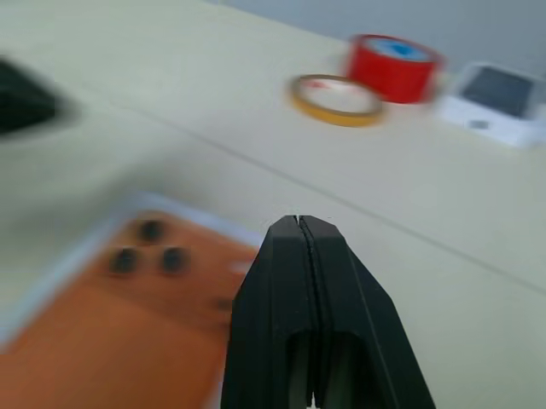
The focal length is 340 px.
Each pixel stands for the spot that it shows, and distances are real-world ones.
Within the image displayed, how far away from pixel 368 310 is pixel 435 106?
40.8cm

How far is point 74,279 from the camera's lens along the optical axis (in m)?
0.158

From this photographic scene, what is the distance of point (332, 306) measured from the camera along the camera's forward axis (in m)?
0.061

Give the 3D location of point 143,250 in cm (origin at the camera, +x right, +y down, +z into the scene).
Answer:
(-6.5, 2.4, 17.4)

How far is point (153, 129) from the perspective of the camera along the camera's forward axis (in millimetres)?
293

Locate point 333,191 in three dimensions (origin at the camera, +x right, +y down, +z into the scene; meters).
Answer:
(0.050, -0.010, 0.260)

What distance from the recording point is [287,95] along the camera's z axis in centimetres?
38.1

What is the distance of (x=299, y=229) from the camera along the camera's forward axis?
82 millimetres

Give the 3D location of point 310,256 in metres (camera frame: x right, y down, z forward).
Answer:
(0.009, 0.011, 0.073)

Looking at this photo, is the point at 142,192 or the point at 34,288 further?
the point at 142,192

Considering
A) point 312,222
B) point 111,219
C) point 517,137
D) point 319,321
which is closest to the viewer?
point 319,321

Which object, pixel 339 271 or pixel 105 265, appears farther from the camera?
pixel 105 265

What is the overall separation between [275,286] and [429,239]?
201 mm

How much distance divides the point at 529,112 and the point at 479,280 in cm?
26.3

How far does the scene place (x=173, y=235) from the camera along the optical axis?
18.4 centimetres

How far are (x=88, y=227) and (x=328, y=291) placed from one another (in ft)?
0.608

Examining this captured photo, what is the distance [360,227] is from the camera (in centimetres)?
23.3

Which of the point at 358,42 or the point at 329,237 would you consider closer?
the point at 329,237

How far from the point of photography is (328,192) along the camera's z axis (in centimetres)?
25.8

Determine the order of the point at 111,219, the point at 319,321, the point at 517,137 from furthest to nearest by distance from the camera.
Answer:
the point at 517,137 → the point at 111,219 → the point at 319,321

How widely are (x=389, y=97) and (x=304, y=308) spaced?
40.3 cm

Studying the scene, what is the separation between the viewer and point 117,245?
174 millimetres

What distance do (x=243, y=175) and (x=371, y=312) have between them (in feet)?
0.677
